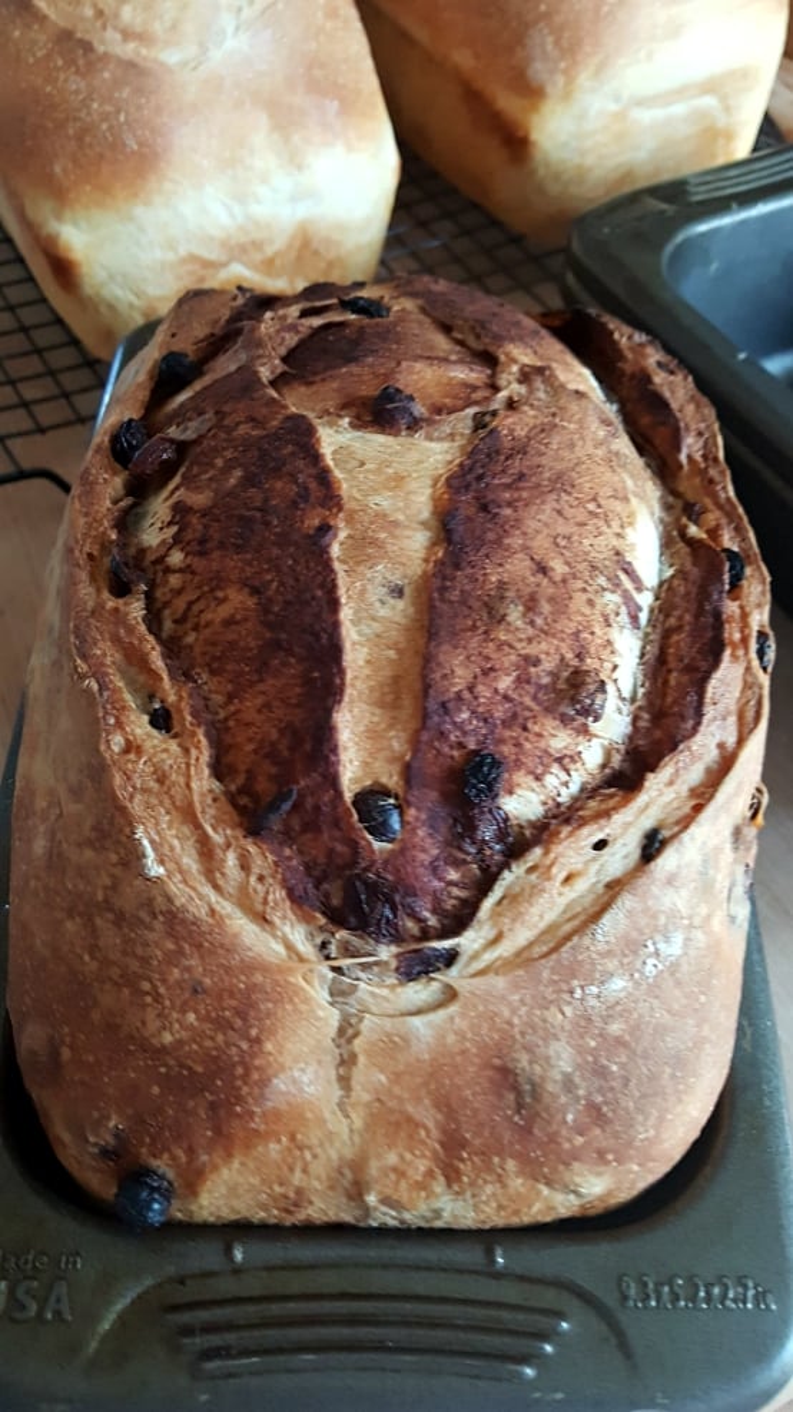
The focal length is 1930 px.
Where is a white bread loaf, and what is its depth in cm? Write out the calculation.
Pixel: (388, 771)
Edges: (331, 1215), (445, 284)
Size in the image = √((445 − 331)² + (1215 − 284)²) = 938 px
Physical size ≈ 18.0 cm
Depth = focal length × physical size ÷ size in the image = 1930 × 18.0 ÷ 938 = 37.0 cm
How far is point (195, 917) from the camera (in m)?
0.356
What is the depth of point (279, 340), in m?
0.430
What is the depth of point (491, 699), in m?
0.370
